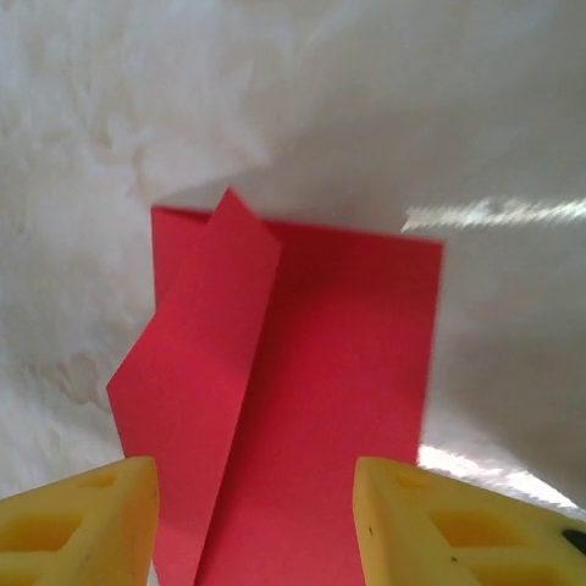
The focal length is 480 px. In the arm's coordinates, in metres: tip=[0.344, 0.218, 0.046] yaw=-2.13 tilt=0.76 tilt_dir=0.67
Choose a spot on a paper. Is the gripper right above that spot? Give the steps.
Paper: pixel (315, 404)
Where the gripper would land: (355, 414)
Error right in the image: about -0.012 m
Error up in the image: about -0.002 m
Image right, in the arm's axes = (cos(yaw), sin(yaw)) = (cos(-2.13), sin(-2.13)) = (-0.531, -0.848)
Image up, in the arm's axes = (-sin(yaw), cos(yaw)) = (0.848, -0.531)
Move = error right * image right + error up * image up = -0.012 * (-0.531, -0.848) + (-0.002) * (0.848, -0.531) = (0.005, 0.011) m
Goal = tip + move = (0.344, 0.218) + (0.005, 0.011) = (0.349, 0.229) m
Length of the move = sqrt(0.005^2 + 0.011^2) = 0.012 m
Lined up (within 0.02 m)? 0.012 < 0.02, so yes
